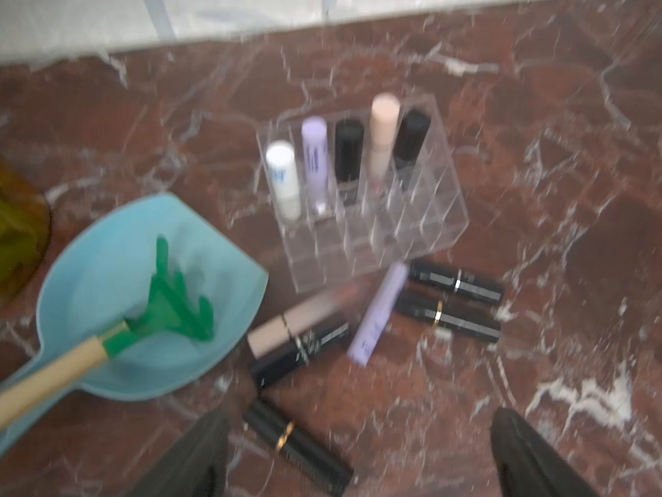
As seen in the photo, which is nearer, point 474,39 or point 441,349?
point 441,349

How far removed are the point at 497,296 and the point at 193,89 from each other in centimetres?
35.6

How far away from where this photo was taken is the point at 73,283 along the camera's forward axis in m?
0.28

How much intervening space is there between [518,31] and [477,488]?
48.1 cm

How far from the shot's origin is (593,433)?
24.2 cm

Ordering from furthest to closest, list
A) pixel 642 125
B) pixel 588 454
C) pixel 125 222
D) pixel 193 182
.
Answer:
pixel 642 125
pixel 193 182
pixel 125 222
pixel 588 454

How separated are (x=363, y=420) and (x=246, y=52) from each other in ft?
1.24

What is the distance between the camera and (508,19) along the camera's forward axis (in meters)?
0.43

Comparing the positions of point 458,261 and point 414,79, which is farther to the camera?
point 414,79

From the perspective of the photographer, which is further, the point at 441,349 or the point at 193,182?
the point at 193,182

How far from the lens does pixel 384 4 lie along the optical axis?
1.493 ft

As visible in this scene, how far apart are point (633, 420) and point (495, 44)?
1.309ft

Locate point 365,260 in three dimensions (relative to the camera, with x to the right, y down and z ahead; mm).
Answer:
(30, 9, 291)

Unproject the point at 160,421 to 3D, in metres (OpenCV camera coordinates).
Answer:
(-0.115, 0.110, 0.250)

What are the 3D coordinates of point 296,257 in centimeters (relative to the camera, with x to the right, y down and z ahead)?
(-2.8, 0.7, 29.1)

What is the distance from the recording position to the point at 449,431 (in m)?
0.24

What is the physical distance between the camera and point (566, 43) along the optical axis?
414mm

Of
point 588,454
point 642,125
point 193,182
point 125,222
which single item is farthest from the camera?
point 642,125

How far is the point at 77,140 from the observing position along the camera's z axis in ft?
1.13

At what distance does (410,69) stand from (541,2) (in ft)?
0.81

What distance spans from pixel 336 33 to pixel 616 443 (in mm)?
463

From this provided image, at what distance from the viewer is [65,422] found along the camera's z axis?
0.25 metres

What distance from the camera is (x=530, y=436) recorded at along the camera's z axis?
76mm
